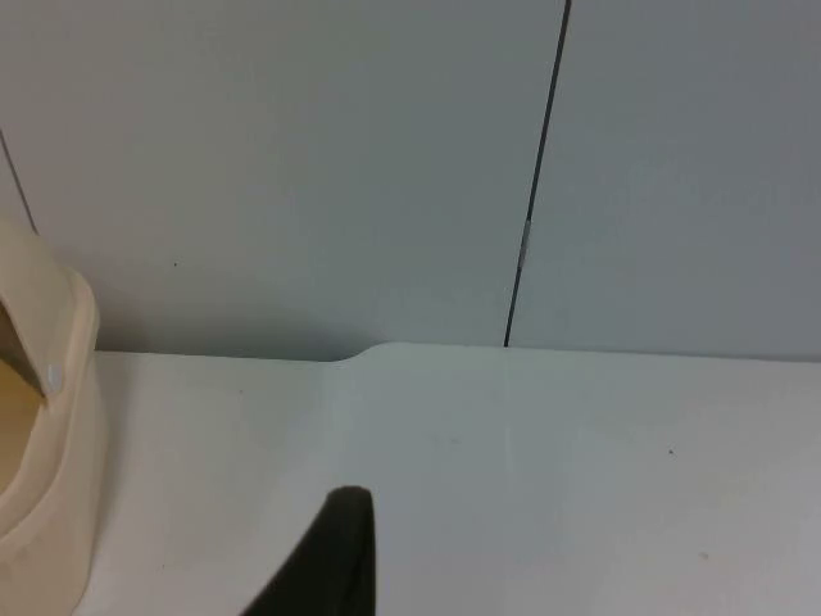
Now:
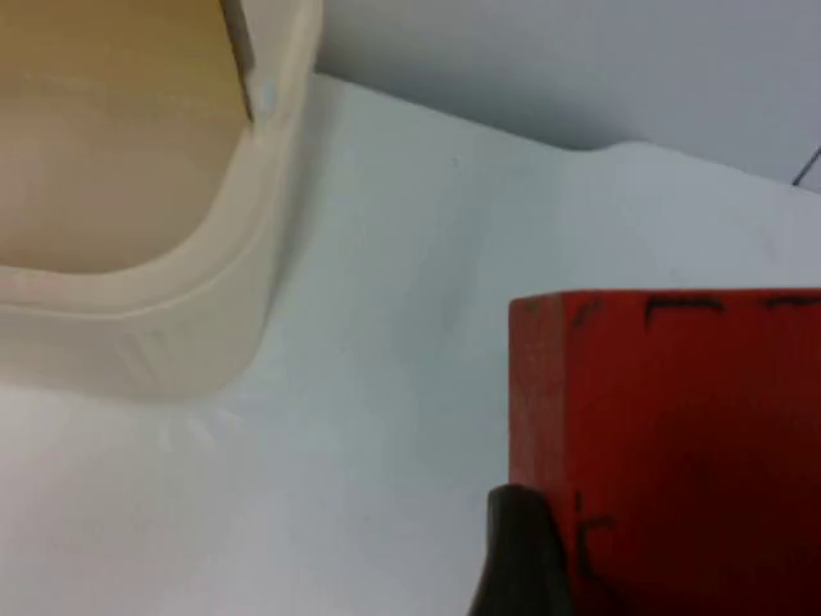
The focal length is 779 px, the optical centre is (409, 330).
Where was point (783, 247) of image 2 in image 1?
[503, 393]
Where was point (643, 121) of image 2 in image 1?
[378, 328]
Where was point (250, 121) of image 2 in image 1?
[43, 398]
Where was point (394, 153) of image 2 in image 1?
[187, 397]
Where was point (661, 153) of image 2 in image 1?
[400, 347]
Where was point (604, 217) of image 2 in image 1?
[366, 405]
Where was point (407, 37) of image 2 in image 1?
[180, 308]
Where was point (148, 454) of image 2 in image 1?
out of view
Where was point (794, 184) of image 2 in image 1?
[505, 343]
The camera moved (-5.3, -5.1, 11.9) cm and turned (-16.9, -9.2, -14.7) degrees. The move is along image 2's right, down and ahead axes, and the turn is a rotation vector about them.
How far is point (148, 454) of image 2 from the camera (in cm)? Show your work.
Same point in image 1: out of view, so can't triangulate
Depth ~ 43.4 cm
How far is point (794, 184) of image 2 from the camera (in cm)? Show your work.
Same point in image 1: (505, 343)
Lens distortion: small
With the camera's turn undone = (505, 343) rotated by (16.9, 9.2, 14.7) degrees = (665, 149)
Parallax in x = 665 - 794 = -129 px
Pixels from centre = 665 - 409 = 256 px
Depth = (focal length * move right - pixels from centre * move ahead) / parallax = (779 * (-5.3) - 256 * 11.9) / (-129) = (-4128.7 - 3046.4) / (-129) = -7175.1 / (-129) = 55.6 cm
